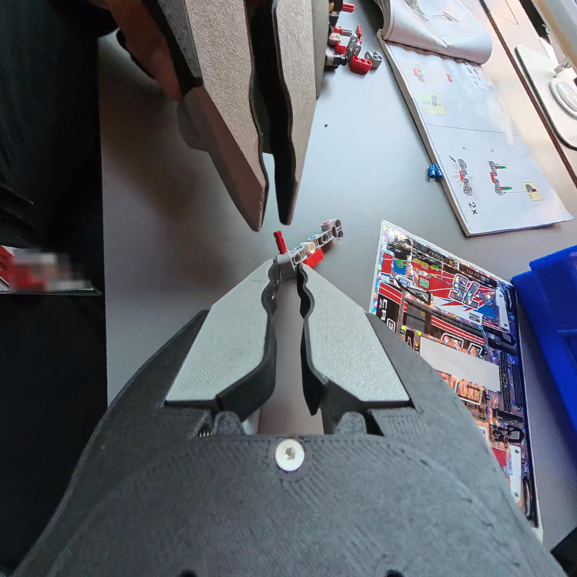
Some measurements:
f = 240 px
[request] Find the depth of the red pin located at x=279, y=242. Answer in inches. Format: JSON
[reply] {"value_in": 5.6}
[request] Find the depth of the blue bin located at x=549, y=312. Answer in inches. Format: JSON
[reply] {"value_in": 8.3}
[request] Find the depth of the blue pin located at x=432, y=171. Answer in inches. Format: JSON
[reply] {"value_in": 9.6}
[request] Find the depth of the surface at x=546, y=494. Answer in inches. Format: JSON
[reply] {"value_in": 7.2}
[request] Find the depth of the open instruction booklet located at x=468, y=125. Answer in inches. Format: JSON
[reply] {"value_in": 11.6}
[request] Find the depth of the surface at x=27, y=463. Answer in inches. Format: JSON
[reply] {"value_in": 5.4}
